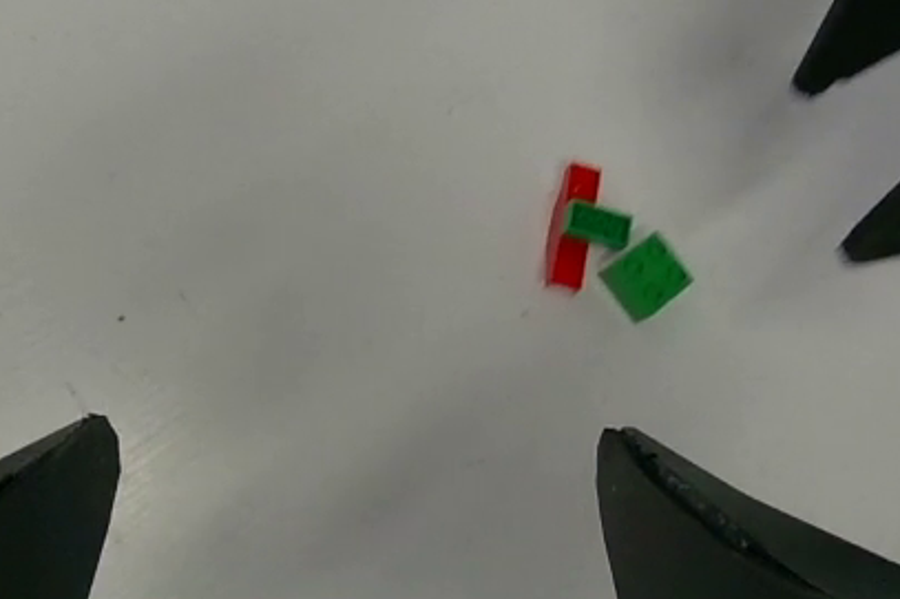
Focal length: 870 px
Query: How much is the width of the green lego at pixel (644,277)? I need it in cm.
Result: 3.4 centimetres.
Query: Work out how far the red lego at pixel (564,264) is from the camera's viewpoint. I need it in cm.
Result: 41.7 centimetres.
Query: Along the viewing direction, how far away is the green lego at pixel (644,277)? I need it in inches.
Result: 16.7 inches.
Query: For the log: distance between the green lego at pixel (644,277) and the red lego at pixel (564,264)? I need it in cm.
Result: 4.2 centimetres.
